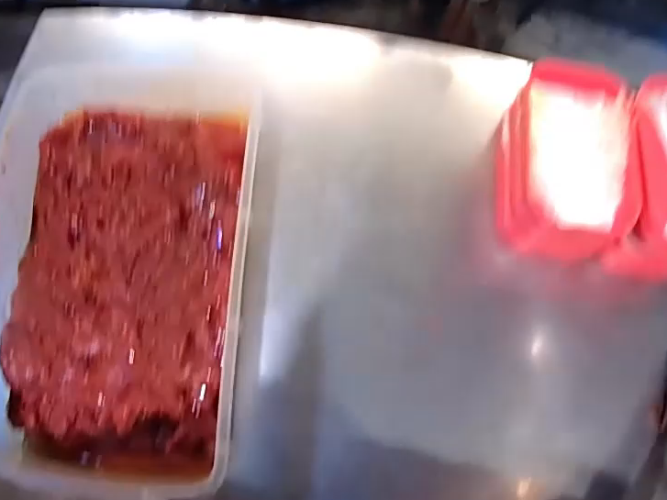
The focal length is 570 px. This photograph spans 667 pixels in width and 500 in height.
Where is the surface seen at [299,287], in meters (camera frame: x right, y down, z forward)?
(-0.035, 0.037, 0.563)

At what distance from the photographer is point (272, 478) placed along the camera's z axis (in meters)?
0.492

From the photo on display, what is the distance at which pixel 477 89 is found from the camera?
67.1 centimetres

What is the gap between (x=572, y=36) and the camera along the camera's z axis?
164.2 cm

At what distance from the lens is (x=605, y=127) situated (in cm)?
55.8

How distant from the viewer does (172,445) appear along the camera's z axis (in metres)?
0.468

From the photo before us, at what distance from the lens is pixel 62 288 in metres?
0.496

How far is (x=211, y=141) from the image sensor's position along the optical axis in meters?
0.546

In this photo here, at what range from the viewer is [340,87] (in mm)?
642

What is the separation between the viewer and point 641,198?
1.676 ft
